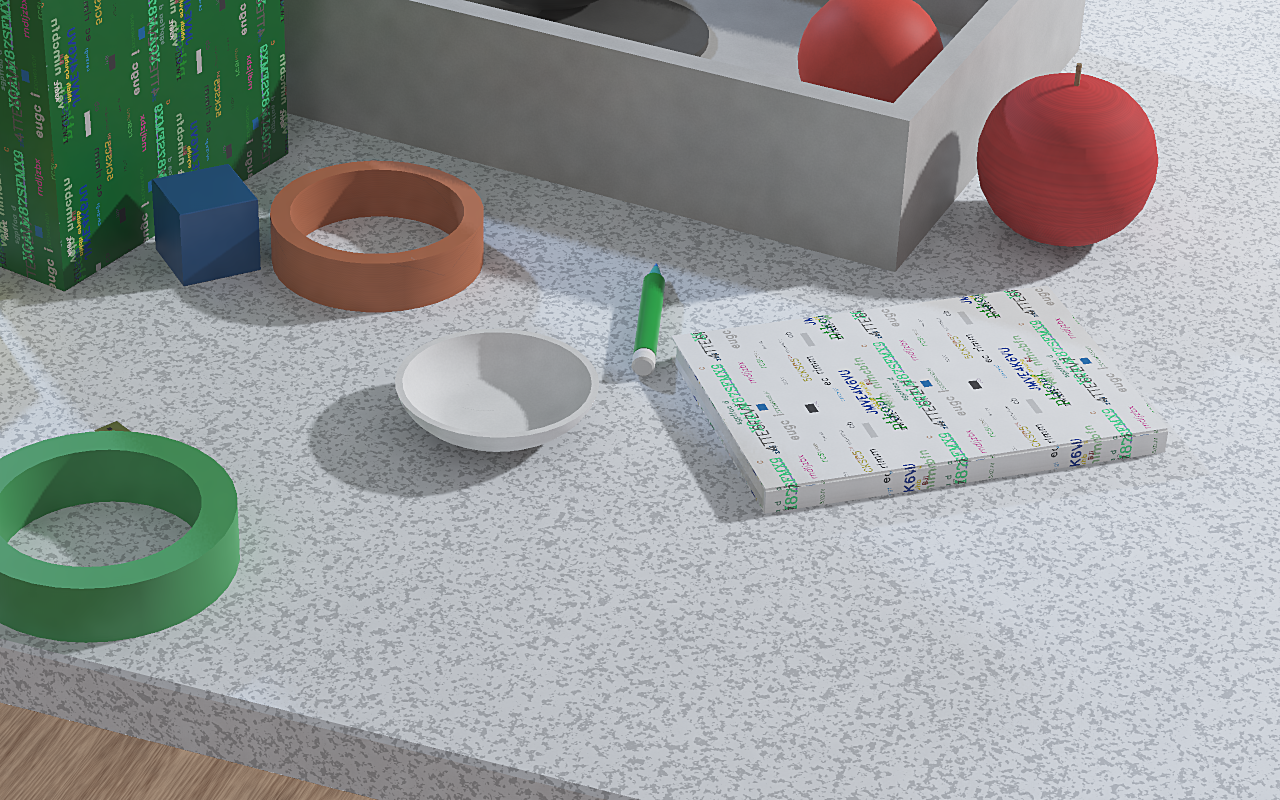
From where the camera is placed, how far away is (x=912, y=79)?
135.5cm

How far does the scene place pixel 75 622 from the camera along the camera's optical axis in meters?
1.038

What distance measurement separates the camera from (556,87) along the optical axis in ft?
4.334

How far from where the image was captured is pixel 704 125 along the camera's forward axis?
129.6 centimetres

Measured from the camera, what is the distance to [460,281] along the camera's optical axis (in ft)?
4.127

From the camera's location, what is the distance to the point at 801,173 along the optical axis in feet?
4.218

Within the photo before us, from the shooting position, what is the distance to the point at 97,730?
2472 mm

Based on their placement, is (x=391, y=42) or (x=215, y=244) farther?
(x=391, y=42)

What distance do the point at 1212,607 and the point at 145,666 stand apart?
0.394 metres

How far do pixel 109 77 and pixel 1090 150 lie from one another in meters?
0.423

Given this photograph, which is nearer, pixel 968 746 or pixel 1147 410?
pixel 968 746

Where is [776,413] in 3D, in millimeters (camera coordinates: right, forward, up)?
(55, 1167, -5)

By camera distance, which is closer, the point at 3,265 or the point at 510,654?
the point at 510,654

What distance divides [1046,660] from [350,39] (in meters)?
0.492

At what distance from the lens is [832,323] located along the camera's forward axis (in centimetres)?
122.8

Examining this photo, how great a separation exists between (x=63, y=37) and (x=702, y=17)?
409 mm

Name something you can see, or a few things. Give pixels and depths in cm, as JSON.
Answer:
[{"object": "pen", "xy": [648, 323], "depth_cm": 122.5}, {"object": "block", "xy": [206, 224], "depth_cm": 124.5}]

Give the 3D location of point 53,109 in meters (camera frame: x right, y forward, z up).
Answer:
(-0.243, 1.203, 0.120)
